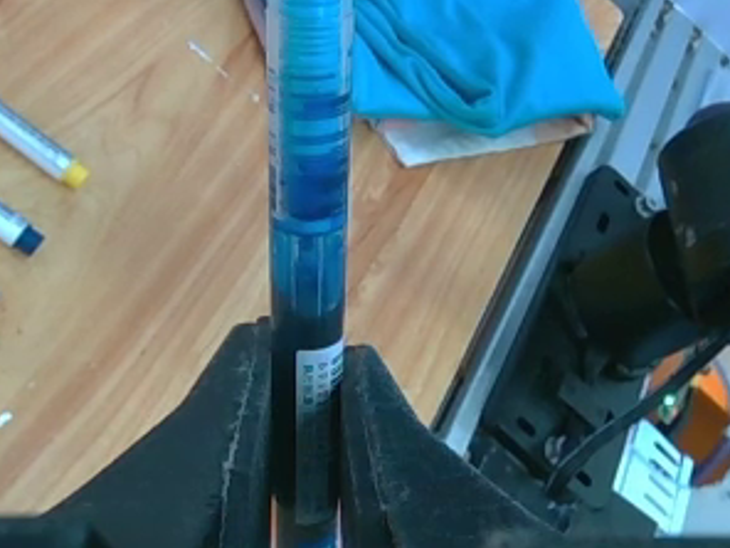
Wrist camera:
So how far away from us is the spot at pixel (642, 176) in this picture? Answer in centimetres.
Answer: 58.5 centimetres.
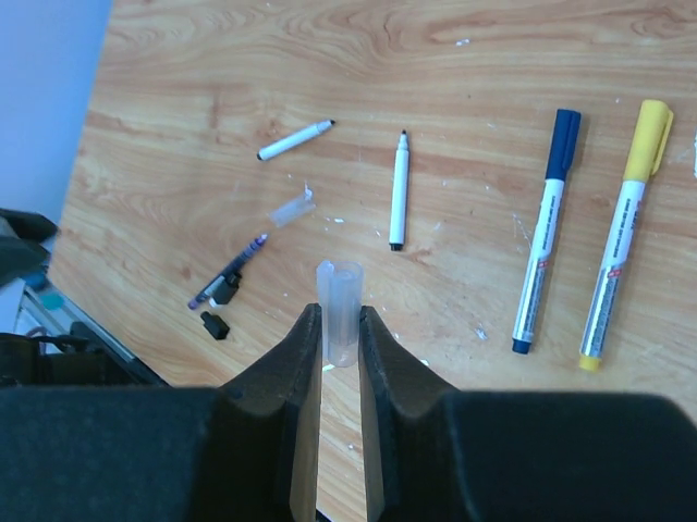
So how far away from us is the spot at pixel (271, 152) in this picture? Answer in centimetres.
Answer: 37.5 centimetres.
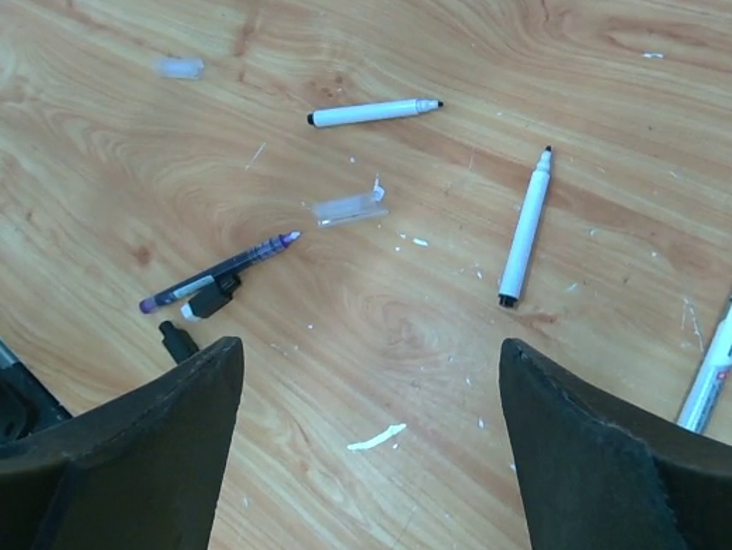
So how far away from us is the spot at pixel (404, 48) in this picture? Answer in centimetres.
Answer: 33.7 centimetres.
